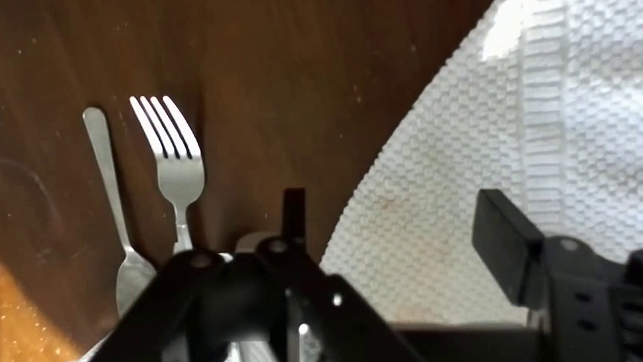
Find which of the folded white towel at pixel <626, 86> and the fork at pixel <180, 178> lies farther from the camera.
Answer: the fork
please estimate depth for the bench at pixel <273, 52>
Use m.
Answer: 0.223 metres
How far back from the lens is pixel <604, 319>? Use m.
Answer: 0.092 metres
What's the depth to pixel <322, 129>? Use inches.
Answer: 9.1 inches
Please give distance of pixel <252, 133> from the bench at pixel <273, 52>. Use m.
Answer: 0.042 metres
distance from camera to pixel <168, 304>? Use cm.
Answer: 10.0 centimetres
